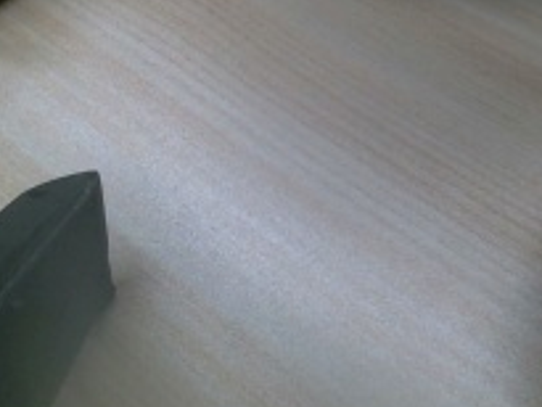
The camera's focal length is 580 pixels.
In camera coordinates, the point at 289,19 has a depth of 13 centimetres.
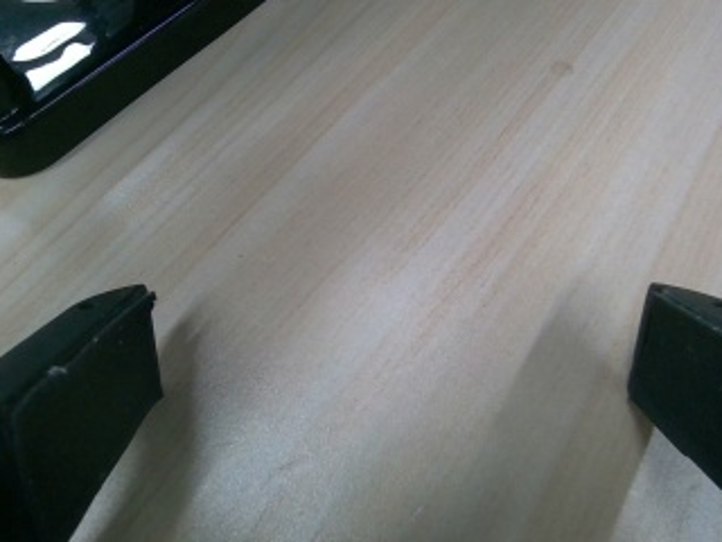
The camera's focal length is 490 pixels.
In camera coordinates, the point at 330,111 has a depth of 13 centimetres.
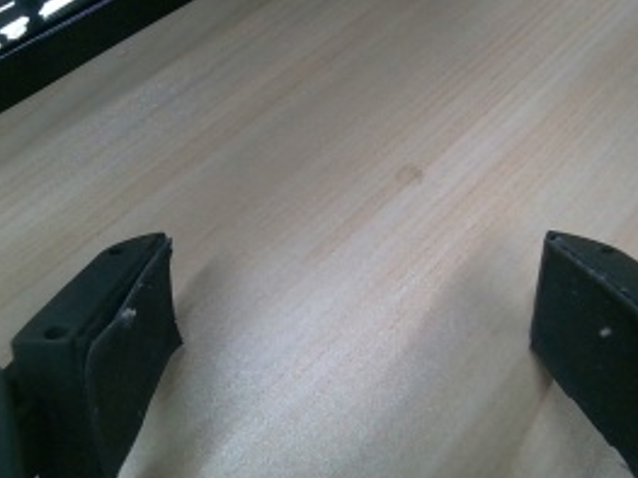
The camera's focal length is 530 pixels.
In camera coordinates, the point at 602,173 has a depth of 13 centimetres.
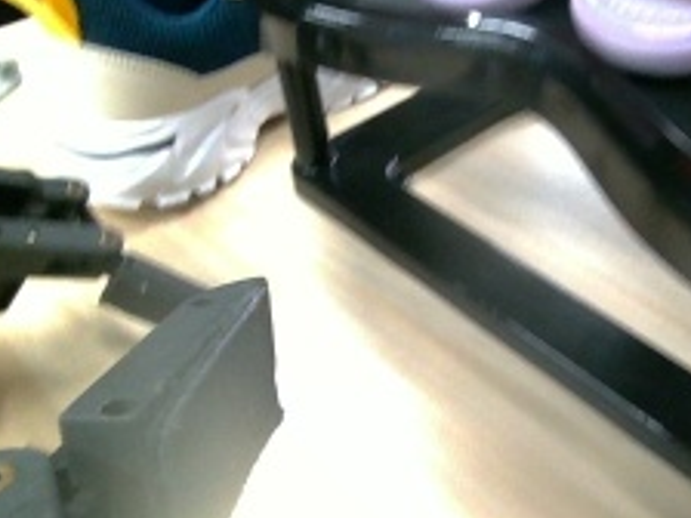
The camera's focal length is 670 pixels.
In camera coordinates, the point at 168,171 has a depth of 31 centimetres.
